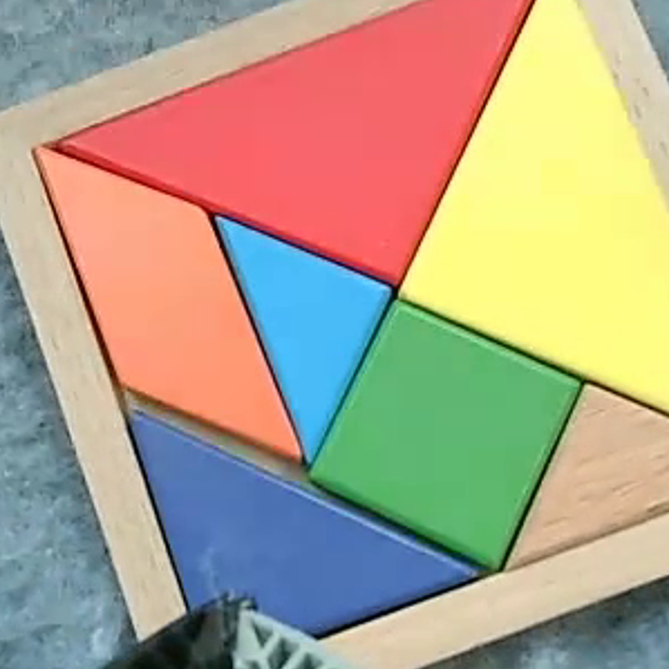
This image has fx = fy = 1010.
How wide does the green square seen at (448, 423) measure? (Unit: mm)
My estimate is 35 millimeters.
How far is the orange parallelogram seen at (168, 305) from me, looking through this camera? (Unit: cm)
I'd estimate 18.0 centimeters.
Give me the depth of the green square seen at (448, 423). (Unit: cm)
17.1 centimeters, roughly.
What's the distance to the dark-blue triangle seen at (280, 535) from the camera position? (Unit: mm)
Depth: 173 millimeters.
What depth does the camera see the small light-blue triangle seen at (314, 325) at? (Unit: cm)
Looks like 17.7 centimeters.
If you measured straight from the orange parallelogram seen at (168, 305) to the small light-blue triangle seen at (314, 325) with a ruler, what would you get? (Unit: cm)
About 2.6 centimeters, straight-line.
